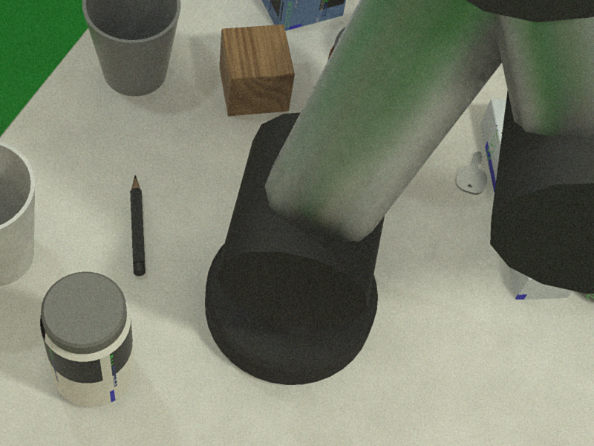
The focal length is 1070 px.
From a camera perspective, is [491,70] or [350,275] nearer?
[491,70]

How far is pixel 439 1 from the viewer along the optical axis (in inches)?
19.64

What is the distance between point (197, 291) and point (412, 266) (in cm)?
18.5

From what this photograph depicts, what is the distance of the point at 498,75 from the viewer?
1.032 m

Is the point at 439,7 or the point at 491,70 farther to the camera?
the point at 491,70

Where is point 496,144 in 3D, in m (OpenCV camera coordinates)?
(0.177, -0.070, 0.954)

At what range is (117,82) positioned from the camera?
3.150 ft

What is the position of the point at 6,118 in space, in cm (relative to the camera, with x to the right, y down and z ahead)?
(-45.5, -16.3, 167.8)

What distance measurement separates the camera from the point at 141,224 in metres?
0.904

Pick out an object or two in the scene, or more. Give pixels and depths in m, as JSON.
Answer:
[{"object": "pencil", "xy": [137, 229], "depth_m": 0.899}, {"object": "cube", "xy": [256, 70], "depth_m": 0.935}]

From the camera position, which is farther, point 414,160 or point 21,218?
point 21,218

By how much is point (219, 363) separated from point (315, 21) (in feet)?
1.202

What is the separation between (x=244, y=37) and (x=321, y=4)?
0.106m

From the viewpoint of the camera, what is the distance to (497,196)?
0.540 metres

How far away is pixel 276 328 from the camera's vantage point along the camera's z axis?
2.725ft

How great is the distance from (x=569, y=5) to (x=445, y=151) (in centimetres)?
52.6

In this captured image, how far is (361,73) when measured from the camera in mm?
568

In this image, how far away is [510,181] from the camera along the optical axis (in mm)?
530
